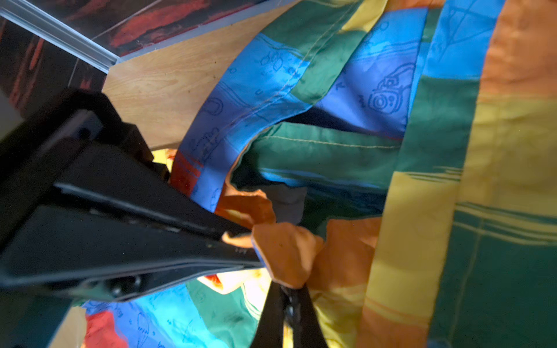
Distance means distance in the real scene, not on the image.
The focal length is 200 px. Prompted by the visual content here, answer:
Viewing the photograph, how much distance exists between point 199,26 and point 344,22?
0.279m

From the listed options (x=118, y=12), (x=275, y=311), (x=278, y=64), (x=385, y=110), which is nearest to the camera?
(x=275, y=311)

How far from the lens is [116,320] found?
9.07 inches

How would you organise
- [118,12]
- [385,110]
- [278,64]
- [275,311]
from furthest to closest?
1. [118,12]
2. [278,64]
3. [385,110]
4. [275,311]

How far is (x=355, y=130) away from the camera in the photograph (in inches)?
4.82

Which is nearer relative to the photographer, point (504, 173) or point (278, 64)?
point (504, 173)

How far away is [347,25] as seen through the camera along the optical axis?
5.14 inches

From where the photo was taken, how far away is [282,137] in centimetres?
13.4

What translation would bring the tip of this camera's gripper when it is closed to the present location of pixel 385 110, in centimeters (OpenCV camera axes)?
(6.1, -8.4, 1.6)

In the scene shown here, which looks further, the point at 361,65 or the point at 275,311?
the point at 361,65

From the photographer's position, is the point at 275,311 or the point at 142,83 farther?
the point at 142,83

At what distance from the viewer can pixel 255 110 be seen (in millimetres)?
128

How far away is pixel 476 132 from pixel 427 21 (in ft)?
0.217

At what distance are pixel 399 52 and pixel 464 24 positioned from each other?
2.9 cm

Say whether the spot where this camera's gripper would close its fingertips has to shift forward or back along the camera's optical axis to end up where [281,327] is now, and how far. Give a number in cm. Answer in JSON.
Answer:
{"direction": "back", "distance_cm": 3.0}

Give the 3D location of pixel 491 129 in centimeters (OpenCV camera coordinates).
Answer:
(9.3, -1.8, 8.4)

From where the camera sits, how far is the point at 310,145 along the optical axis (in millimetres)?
127

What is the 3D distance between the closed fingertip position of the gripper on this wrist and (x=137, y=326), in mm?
214

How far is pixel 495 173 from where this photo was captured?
8.1 cm

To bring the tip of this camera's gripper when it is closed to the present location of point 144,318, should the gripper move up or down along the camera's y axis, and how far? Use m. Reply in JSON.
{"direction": "down", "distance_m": 0.090}

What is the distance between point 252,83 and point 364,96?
0.243 feet

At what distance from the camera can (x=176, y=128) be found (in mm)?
259

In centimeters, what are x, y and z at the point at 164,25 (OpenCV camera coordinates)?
(-19.4, -23.4, 33.1)

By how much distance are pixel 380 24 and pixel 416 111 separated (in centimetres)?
5.9

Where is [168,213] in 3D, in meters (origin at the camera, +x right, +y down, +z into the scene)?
(-0.040, 0.014, 0.071)

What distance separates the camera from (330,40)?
0.130 metres

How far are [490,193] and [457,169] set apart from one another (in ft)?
0.045
